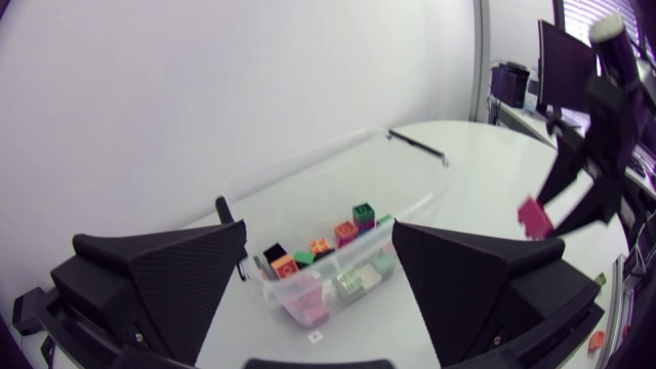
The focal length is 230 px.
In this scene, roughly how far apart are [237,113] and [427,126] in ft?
2.237

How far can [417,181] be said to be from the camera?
1.097 ft

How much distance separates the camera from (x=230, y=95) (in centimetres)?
45.9

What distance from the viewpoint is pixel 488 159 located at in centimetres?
57.3

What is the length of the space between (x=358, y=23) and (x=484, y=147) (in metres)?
0.570

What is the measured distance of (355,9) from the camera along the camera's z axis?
54.9cm

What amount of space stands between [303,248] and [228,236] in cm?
33.2

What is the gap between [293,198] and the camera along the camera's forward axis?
1.153 ft

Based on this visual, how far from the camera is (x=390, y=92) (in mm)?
762

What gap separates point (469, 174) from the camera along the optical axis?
1.733 ft

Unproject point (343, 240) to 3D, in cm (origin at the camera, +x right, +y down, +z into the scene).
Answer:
(4.4, 12.5, 38.1)

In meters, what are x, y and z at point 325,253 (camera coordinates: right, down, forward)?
(0.011, 0.137, 0.352)

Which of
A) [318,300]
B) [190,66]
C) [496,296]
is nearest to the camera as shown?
[496,296]

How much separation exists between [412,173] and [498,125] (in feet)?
4.361

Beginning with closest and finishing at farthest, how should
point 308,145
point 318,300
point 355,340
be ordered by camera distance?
1. point 318,300
2. point 355,340
3. point 308,145

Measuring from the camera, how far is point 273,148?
57.3 cm

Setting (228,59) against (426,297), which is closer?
(426,297)

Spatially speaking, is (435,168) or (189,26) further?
(189,26)

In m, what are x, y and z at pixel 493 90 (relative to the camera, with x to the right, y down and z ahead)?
(1.087, -0.476, 1.085)

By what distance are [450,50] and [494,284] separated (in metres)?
1.250

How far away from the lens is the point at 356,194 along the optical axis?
420 mm

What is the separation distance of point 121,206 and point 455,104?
58.92 inches

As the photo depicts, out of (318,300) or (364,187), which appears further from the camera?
(364,187)
